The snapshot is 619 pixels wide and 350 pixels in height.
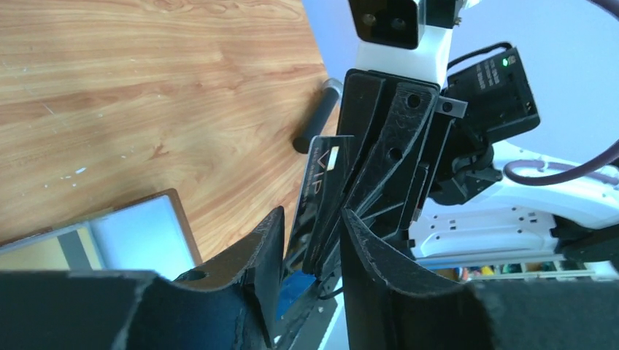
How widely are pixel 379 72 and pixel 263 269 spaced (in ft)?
0.527

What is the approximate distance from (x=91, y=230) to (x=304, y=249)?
7.17 inches

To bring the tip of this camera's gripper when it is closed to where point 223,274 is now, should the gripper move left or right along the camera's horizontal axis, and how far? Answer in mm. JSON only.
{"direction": "left", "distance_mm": 20}

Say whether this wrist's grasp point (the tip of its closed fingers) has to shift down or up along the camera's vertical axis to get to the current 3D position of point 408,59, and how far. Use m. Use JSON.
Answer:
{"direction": "up", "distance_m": 0.091}

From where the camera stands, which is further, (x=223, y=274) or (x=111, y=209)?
(x=111, y=209)

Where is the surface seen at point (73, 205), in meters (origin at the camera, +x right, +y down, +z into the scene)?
(-0.190, 0.021, 0.245)

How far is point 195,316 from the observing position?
4.0cm

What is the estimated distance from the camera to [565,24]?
0.575 meters

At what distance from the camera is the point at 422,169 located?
7.97 inches

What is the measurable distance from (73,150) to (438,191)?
32.3cm

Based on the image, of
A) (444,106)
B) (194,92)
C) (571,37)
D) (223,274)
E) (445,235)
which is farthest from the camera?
(571,37)

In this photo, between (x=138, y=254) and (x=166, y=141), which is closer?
(x=138, y=254)

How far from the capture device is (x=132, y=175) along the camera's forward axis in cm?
29.2

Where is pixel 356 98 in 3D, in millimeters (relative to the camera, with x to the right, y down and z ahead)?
(25, -48, 192)

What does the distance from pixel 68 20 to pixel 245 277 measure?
1.056 feet

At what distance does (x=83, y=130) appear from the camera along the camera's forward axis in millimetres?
264

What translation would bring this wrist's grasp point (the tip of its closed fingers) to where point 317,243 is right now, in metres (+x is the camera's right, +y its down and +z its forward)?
(0.003, 0.018, 0.022)

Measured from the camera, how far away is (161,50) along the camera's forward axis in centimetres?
34.8

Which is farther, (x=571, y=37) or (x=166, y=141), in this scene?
(x=571, y=37)

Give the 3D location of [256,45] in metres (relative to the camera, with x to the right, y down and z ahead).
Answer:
(-0.096, -0.216, 0.512)

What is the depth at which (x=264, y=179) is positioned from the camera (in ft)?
1.502

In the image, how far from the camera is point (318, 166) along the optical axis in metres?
0.165

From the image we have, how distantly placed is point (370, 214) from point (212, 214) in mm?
231

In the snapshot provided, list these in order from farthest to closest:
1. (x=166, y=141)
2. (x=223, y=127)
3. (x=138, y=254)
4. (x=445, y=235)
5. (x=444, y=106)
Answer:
(x=445, y=235)
(x=223, y=127)
(x=166, y=141)
(x=138, y=254)
(x=444, y=106)

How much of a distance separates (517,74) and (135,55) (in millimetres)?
346

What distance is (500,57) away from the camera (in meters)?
0.232

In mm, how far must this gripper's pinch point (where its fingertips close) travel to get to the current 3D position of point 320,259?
33
